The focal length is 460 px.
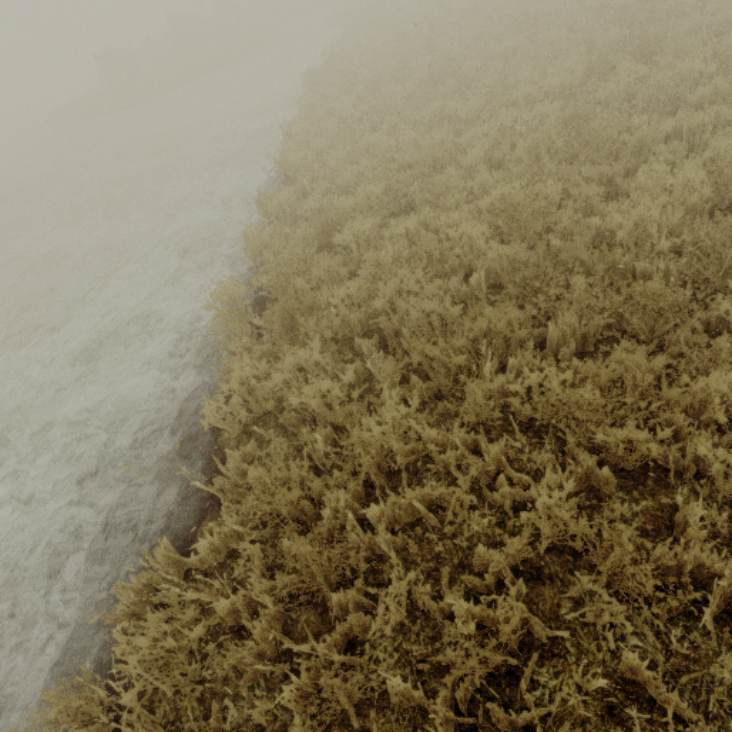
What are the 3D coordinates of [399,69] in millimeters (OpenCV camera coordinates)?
(891, -7903, 11989)

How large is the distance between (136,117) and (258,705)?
91.8 ft

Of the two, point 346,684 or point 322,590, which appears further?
point 322,590

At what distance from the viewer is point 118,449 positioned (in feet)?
17.5

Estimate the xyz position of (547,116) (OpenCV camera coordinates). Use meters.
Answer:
(2.95, -4.07, 7.34)

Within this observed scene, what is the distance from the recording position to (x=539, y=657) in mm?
2718

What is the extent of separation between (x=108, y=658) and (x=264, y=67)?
90.9 feet

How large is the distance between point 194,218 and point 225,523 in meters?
8.47

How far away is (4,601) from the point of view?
4251 millimetres

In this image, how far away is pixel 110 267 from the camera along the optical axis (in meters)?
9.55

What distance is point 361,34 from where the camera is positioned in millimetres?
17711

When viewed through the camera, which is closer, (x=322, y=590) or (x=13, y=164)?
(x=322, y=590)

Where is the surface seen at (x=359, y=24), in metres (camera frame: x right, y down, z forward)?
(-0.29, -15.63, 20.61)

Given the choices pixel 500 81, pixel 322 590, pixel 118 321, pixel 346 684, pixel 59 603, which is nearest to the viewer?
pixel 346 684

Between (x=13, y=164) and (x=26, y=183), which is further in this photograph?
(x=13, y=164)

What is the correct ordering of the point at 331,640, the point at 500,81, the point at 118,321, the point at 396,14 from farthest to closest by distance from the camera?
the point at 396,14 → the point at 500,81 → the point at 118,321 → the point at 331,640

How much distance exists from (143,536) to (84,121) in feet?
107

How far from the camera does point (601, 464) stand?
3336mm

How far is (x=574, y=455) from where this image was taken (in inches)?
130

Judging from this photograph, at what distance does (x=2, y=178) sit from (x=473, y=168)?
79.9 ft

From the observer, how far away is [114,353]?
22.8 feet

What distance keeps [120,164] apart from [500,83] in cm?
1386

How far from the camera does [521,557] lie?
3058mm
